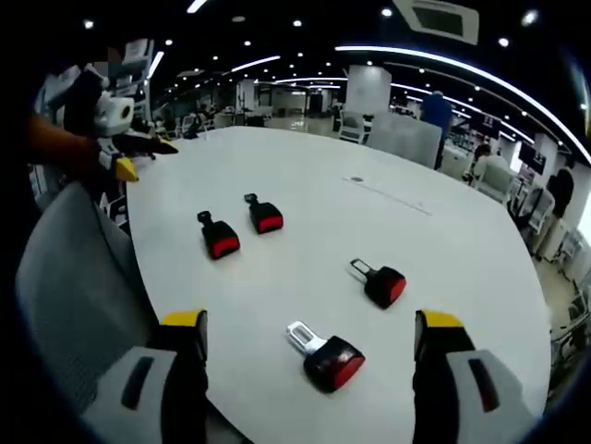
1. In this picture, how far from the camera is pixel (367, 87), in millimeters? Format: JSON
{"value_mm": 4337}
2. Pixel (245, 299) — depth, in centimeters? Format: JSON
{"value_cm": 23.2}
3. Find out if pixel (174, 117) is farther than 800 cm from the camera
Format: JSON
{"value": false}
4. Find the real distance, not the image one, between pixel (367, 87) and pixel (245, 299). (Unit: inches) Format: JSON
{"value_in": 241.0}
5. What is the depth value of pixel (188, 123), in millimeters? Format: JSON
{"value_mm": 4047}
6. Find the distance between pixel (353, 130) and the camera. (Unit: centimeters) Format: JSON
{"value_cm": 275.2}
